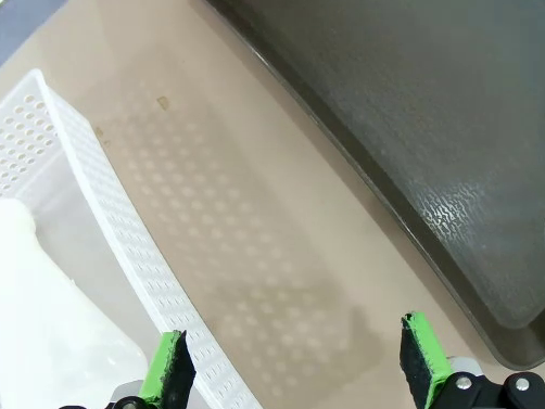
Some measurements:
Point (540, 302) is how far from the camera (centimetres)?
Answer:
21.6
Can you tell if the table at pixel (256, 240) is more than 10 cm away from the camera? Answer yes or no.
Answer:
Yes.
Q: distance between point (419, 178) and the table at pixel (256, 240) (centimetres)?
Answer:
11.4
